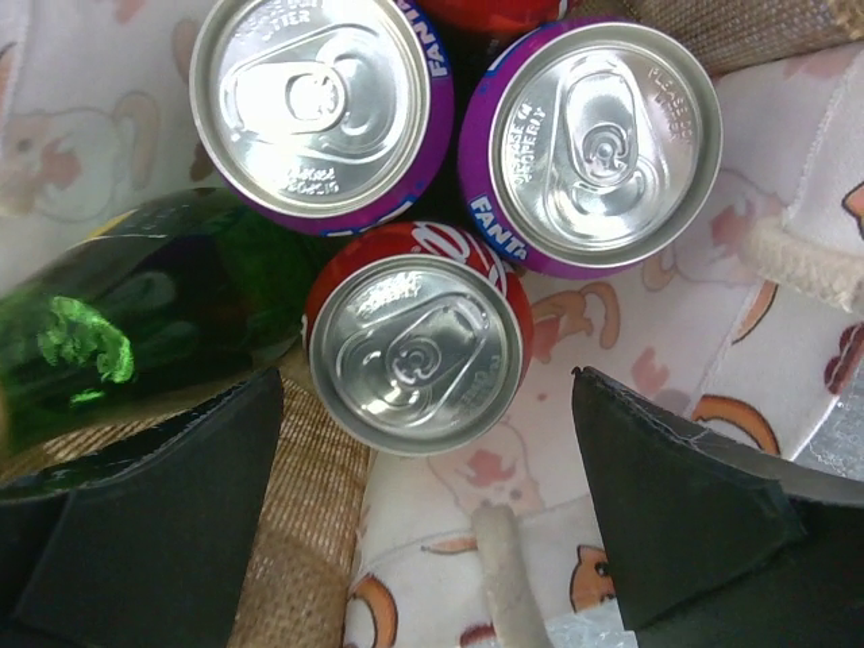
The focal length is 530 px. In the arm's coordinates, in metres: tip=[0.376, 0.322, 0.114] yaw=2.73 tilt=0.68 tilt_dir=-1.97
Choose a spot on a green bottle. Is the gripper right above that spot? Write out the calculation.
Green bottle: at (135, 324)
Where the gripper would land: (425, 385)
Gap right in the image ≈ -0.063 m
Gap up in the image ≈ 0.024 m
Image right, in the arm's axes = (cos(yaw), sin(yaw)) = (cos(2.73), sin(2.73)) = (-0.916, 0.400)
Image up, in the arm's axes = (-sin(yaw), cos(yaw)) = (-0.400, -0.916)
Move = gap right × image right + gap up × image up = -0.063 × (-0.916, 0.400) + 0.024 × (-0.400, -0.916) = (0.048, -0.047) m
Goal = tip + move = (0.376, 0.322) + (0.048, -0.047) = (0.424, 0.275) m
Distance to move = √(0.048² + (-0.047)²) = 0.067 m
Lined up (within 0.02 m)? 0.067 ≥ 0.02, so no
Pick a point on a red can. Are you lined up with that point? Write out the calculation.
Red can: at (416, 355)
Where the gripper would land: (425, 385)
Gap right in the image ≈ -0.002 m
Gap up in the image ≈ 0.014 m
Image right, in the arm's axes = (cos(yaw), sin(yaw)) = (cos(2.73), sin(2.73)) = (-0.916, 0.400)
Image up, in the arm's axes = (-sin(yaw), cos(yaw)) = (-0.400, -0.916)
Move = gap right × image right + gap up × image up = -0.002 × (-0.916, 0.400) + 0.014 × (-0.400, -0.916) = (-0.004, -0.014) m
Goal = tip + move = (0.376, 0.322) + (-0.004, -0.014) = (0.372, 0.308) m
Distance to move = √((-0.004)² + (-0.014)²) = 0.015 m
Lined up (within 0.02 m)? 0.015 < 0.02, so yes
